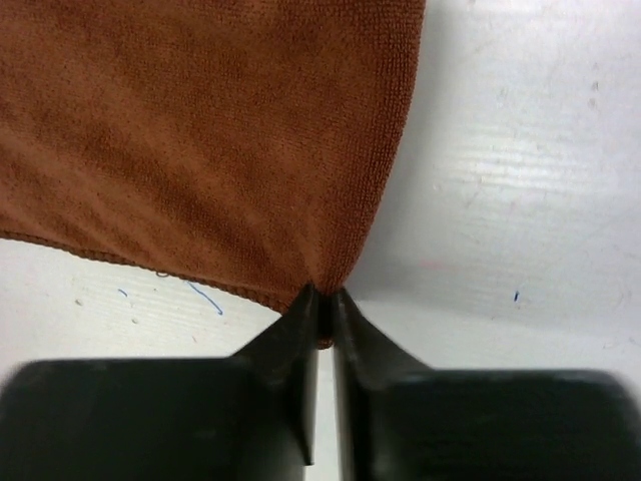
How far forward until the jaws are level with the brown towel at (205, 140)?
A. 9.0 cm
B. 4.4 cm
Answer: B.
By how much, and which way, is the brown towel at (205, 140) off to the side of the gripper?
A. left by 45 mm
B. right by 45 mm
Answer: A.
